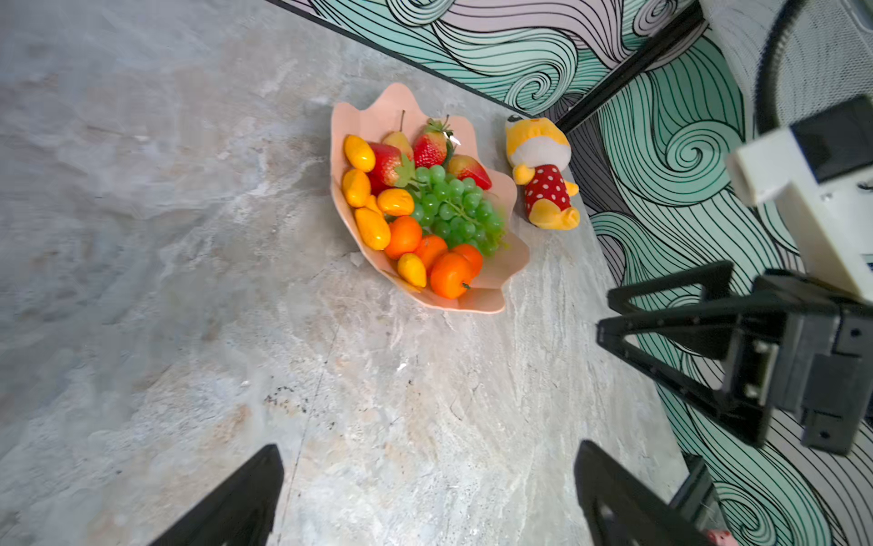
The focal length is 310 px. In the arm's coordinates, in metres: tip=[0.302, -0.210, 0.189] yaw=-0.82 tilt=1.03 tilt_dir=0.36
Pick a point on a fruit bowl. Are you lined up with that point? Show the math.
Fruit bowl: at (374, 122)
Where the gripper would land if lowered straight down: (298, 449)
Error right in the picture ≈ 0.017 m
Error up in the picture ≈ 0.292 m
Picture right, in the arm's axes = (cos(yaw), sin(yaw)) = (cos(-0.82), sin(-0.82)) = (0.682, -0.731)
Picture up, in the arm's axes = (-sin(yaw), cos(yaw)) = (0.731, 0.682)
Move = error right × picture right + error up × picture up = 0.017 × (0.682, -0.731) + 0.292 × (0.731, 0.682) = (0.225, 0.187) m
Target = tip + move = (0.302, -0.210) + (0.225, 0.187) = (0.527, -0.023) m
Distance to move = √(0.225² + 0.187²) = 0.293 m
Lined up (within 0.02 m)? 0.293 ≥ 0.02, so no
